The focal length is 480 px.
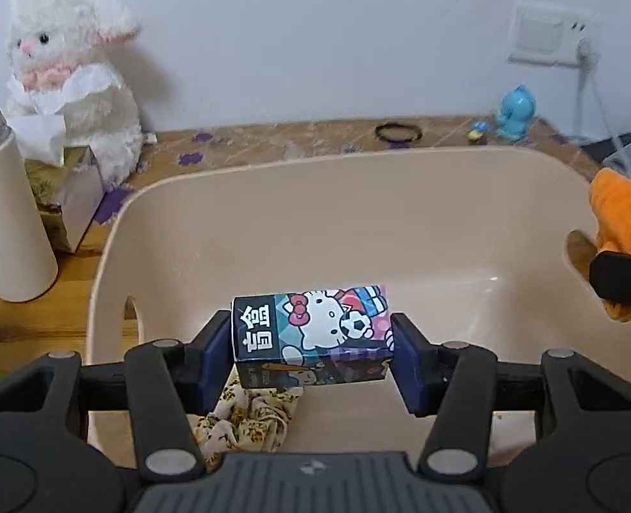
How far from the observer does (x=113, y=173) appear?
0.472 metres

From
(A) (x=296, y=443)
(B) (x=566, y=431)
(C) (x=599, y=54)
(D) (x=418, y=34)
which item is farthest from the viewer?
(C) (x=599, y=54)

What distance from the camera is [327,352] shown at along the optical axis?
139mm

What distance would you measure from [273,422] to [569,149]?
55.3 cm

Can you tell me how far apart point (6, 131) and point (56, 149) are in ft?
0.312

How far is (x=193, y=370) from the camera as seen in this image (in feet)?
0.350

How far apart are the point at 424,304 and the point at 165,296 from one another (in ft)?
0.629

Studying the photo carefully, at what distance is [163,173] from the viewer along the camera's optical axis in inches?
20.14

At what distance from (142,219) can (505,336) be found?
0.267 meters

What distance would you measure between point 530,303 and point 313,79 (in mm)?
393

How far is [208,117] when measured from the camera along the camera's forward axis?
0.591 meters

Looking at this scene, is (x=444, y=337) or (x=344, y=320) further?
(x=444, y=337)

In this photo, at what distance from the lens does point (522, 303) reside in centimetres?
35.4

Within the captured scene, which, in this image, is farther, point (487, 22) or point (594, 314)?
point (487, 22)

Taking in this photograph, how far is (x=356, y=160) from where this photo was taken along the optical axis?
304 mm

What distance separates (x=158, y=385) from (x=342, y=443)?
0.216m

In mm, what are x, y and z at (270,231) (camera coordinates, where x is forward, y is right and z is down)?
(318, -30, -17)

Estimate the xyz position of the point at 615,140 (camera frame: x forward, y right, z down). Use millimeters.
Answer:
(688, 515, -186)

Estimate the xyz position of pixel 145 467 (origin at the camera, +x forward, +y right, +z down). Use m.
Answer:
(0.061, -0.024, 0.031)

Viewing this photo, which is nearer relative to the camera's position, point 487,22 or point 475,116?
point 487,22

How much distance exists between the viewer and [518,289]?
362 millimetres

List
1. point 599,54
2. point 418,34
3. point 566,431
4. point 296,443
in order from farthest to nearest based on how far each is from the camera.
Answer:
point 599,54, point 418,34, point 296,443, point 566,431

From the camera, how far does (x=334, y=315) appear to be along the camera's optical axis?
0.147m
